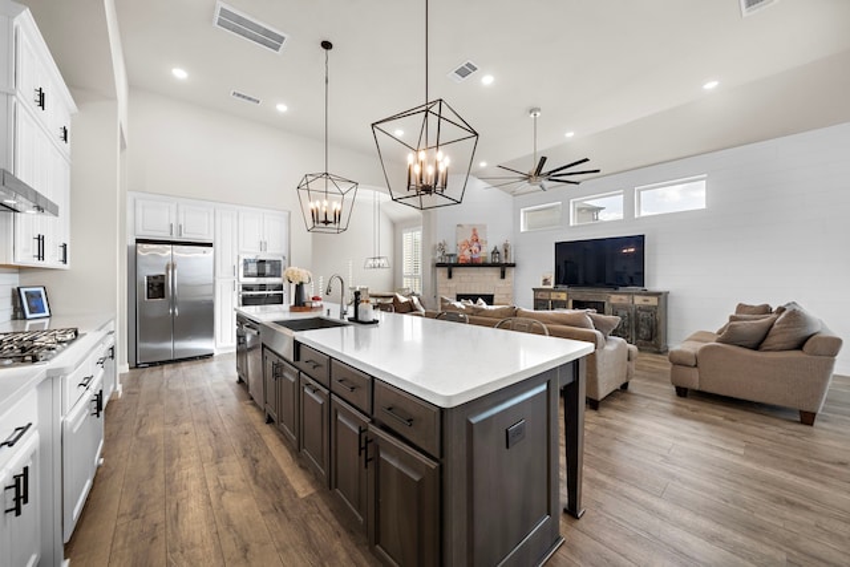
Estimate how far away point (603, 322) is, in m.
3.471
